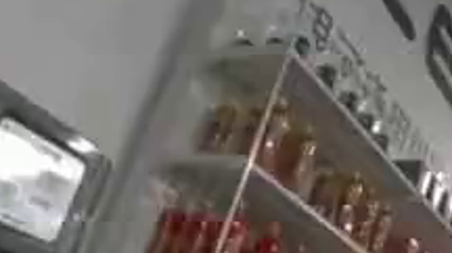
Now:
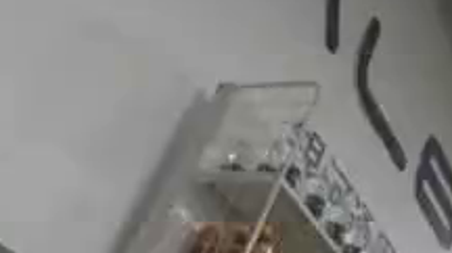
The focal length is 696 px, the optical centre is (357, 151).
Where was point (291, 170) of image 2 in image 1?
[300, 40]
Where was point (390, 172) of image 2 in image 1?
[400, 42]
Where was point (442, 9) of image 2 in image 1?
out of view
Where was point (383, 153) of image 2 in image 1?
[392, 23]
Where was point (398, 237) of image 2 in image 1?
[411, 106]
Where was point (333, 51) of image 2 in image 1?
out of view
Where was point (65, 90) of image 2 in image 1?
out of view
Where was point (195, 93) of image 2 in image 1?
out of view
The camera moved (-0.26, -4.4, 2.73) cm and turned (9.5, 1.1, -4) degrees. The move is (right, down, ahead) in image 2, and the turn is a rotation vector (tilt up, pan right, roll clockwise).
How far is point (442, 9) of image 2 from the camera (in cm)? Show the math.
In image 1: out of view, so can't triangulate
Depth ≈ 350.2 cm
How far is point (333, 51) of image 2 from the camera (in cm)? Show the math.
In image 1: out of view, so can't triangulate
Depth ≈ 267.2 cm
